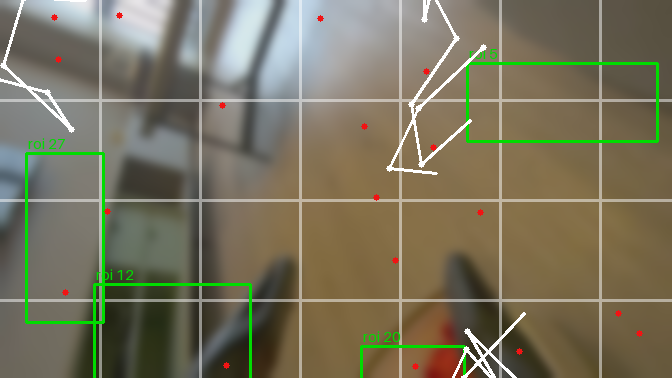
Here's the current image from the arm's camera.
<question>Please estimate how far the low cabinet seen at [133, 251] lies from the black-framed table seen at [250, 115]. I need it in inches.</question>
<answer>29.1 in.</answer>
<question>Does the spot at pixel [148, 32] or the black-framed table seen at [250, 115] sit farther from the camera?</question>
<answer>The spot at pixel [148, 32].</answer>
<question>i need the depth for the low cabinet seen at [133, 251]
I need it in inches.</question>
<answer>62.7 in.</answer>
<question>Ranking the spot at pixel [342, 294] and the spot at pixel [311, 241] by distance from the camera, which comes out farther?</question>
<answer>The spot at pixel [311, 241].</answer>
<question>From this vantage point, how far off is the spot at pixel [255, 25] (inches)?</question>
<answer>96.5 in.</answer>
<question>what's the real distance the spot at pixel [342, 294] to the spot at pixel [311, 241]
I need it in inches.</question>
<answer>9.5 in.</answer>
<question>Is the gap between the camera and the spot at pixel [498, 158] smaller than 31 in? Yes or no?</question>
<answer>Yes.</answer>
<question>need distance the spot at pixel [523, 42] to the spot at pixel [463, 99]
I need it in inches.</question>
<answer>5.4 in.</answer>
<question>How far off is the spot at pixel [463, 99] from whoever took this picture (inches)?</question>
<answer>27.4 in.</answer>
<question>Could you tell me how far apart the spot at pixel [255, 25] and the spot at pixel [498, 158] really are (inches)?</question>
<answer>88.3 in.</answer>
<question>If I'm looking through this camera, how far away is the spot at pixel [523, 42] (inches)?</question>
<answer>23.8 in.</answer>
